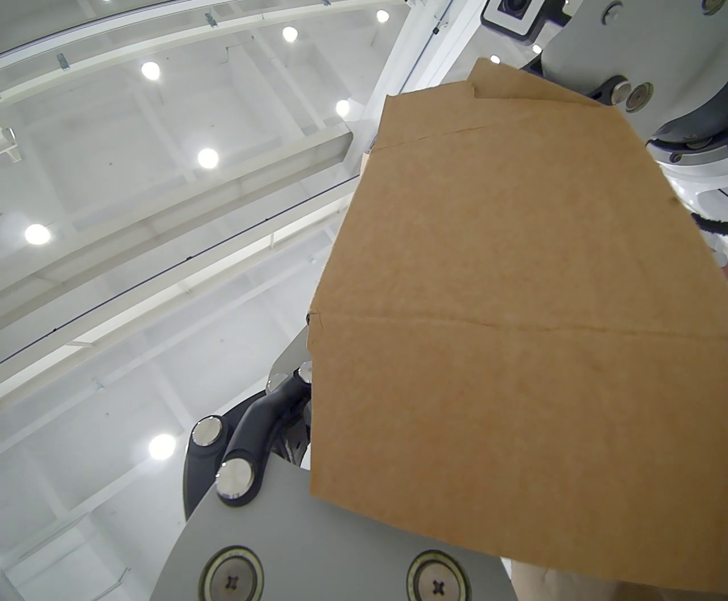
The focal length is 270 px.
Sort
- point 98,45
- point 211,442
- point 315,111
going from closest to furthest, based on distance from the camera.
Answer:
point 211,442 → point 98,45 → point 315,111

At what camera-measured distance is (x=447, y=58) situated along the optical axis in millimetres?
2851

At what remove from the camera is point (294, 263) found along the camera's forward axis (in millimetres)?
4207

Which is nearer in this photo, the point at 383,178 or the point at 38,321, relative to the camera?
the point at 383,178

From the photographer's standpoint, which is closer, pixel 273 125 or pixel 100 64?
pixel 100 64

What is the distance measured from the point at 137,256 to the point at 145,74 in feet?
7.555

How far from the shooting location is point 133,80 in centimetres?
322.6

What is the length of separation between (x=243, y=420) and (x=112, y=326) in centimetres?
443.0

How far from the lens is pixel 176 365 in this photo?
12.340 ft

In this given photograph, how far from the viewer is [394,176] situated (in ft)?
0.281

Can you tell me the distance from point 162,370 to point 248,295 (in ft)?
4.878

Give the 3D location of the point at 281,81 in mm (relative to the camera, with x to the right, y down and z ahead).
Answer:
(-917, -3101, 3835)

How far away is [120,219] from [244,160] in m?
1.676

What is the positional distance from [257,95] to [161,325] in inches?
137.61

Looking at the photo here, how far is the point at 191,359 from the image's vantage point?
12.487ft

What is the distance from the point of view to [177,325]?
3.838 meters

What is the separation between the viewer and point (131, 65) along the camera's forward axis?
3.112 metres

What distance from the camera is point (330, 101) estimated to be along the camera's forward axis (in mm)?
4074

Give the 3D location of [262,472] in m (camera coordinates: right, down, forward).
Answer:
(-0.019, 0.040, 0.061)

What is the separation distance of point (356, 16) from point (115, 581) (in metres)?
8.460

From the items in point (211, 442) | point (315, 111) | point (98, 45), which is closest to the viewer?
point (211, 442)

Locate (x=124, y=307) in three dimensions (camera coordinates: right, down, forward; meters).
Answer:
(-2.647, 0.152, 3.264)
